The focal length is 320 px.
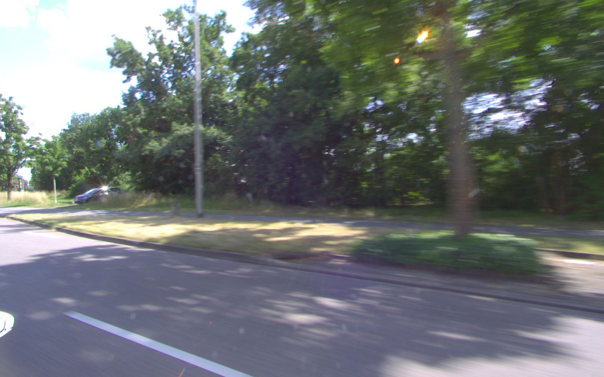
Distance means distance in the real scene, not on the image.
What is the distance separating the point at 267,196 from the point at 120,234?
1417 centimetres

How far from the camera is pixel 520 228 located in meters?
10.1

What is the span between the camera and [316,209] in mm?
16865

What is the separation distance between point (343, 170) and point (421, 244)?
471 inches

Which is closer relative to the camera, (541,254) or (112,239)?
(541,254)

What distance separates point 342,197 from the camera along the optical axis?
1780 cm

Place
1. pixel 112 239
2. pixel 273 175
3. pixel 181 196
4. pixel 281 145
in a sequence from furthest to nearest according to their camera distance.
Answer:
pixel 181 196
pixel 273 175
pixel 281 145
pixel 112 239

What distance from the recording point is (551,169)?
12.5 m

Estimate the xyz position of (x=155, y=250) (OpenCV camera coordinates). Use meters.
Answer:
(-3.96, 1.60, 8.61)

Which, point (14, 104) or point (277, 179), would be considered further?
point (14, 104)

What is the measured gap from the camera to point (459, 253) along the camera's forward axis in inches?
231

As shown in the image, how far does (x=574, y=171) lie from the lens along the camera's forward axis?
40.1ft

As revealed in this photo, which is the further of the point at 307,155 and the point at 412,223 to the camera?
the point at 307,155

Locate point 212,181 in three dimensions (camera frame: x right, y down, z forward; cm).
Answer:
(-749, -54, 2666)

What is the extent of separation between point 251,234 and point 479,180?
10940 millimetres

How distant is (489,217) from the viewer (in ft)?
41.4

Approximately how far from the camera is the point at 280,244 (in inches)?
301

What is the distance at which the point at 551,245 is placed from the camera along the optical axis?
24.4 feet

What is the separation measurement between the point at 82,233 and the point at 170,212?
717 cm

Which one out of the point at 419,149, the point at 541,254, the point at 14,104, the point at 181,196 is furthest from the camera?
the point at 14,104

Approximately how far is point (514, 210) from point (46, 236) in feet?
62.1

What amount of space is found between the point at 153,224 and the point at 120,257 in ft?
16.5

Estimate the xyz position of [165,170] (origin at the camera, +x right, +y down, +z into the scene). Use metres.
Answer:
(-11.57, -1.49, 27.16)
